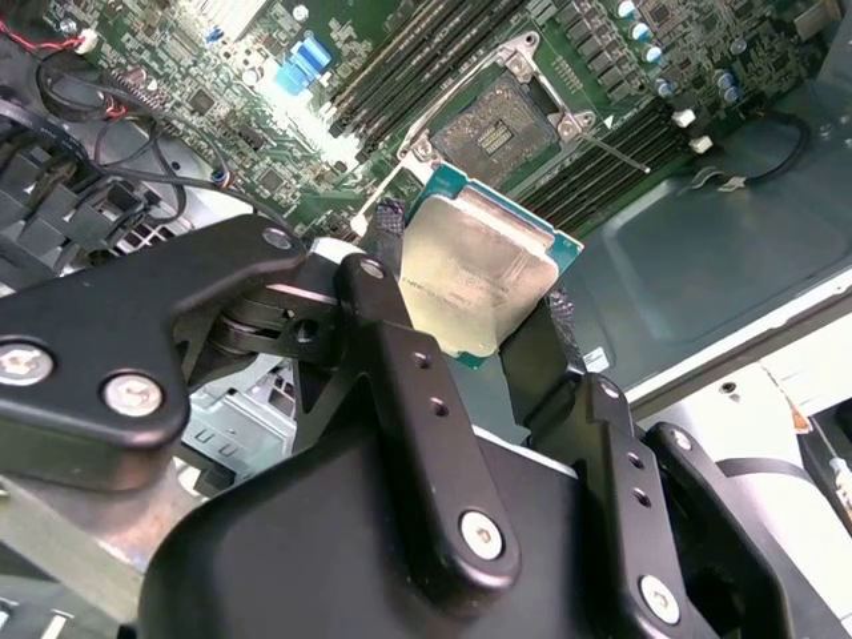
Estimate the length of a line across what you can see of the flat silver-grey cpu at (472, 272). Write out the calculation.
Physical size ≈ 4.3 cm
Edge pixels: (403, 230), (533, 310)
Apparent size = sqrt((533 - 403)^2 + (310 - 230)^2) = 153 px
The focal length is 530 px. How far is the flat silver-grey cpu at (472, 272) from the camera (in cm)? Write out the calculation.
Distance from the camera = focal length * physical size / apparent size = 530 * 4.3 / 153 = 14.9 cm
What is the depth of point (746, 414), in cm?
39.4
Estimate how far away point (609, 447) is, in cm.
9.7
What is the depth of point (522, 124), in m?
0.307
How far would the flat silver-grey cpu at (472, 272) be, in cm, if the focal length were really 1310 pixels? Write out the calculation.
Distance from the camera = focal length * physical size / apparent size = 1310 * 4.3 / 153 = 36.8 cm
